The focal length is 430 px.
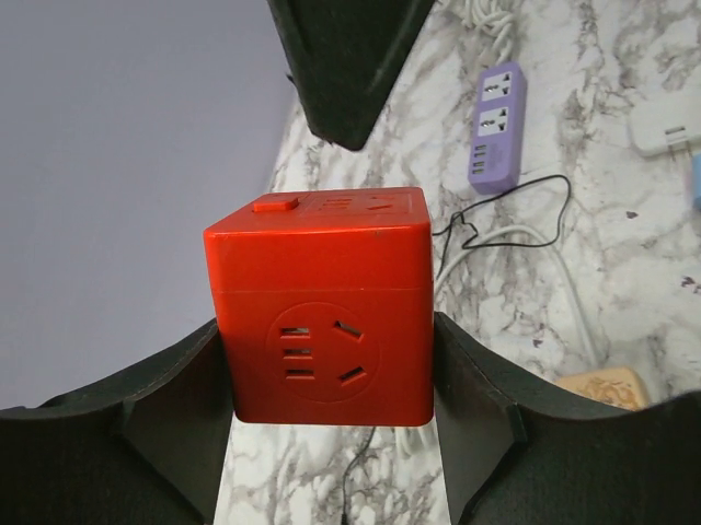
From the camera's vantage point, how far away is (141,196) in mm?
609

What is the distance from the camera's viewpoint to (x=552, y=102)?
0.50 m

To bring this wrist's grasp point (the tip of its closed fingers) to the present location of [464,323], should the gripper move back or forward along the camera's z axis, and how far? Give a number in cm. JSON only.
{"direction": "forward", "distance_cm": 32.9}

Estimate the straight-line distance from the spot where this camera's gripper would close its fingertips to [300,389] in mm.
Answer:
33

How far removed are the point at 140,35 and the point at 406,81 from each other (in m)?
0.39

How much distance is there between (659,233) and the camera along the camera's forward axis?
0.39 metres

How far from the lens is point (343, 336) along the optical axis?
4.48 inches

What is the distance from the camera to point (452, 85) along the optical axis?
59.9 cm

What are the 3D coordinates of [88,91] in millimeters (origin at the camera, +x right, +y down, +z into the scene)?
(-343, -228, 547)

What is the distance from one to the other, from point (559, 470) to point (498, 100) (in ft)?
1.73

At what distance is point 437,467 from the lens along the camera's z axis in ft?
1.46

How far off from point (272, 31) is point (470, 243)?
56.9 cm

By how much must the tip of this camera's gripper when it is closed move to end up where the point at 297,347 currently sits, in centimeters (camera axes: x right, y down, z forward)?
(-0.9, 0.3, -3.3)

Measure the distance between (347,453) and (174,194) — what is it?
1.472 feet

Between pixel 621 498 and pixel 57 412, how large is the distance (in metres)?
0.08

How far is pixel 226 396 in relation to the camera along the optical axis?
12.5 cm

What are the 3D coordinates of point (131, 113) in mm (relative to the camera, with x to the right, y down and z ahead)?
(-309, -215, 592)

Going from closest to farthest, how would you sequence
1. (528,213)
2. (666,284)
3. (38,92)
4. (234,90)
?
(666,284) → (528,213) → (38,92) → (234,90)

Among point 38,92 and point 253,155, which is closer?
point 38,92

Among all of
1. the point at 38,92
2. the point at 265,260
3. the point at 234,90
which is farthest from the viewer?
the point at 234,90

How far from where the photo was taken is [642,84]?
44.3 cm

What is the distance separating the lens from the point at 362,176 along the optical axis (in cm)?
64.8

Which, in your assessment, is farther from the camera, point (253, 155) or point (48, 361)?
point (253, 155)

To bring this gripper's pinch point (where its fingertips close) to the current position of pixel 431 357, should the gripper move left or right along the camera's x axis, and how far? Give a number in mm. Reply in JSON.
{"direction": "right", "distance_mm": 28}

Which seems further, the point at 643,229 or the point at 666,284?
the point at 643,229

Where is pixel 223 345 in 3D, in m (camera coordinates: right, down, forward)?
(-0.037, 0.022, 0.120)

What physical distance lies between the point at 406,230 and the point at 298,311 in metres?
0.04
